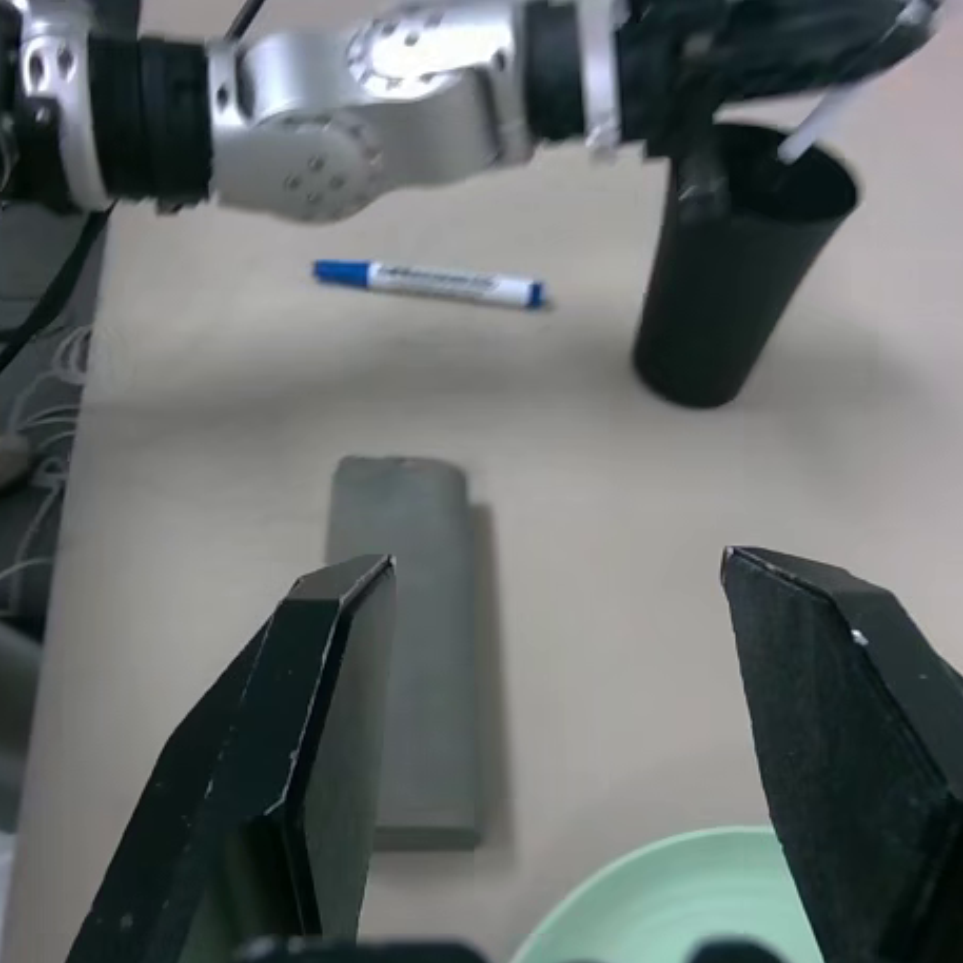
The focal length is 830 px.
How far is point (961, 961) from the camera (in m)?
0.063
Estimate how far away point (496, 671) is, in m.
0.295
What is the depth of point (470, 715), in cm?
26.9
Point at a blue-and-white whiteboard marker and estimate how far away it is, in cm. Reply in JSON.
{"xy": [489, 289], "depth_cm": 42.1}
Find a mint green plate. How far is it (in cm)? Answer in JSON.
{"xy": [688, 890], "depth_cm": 24.5}
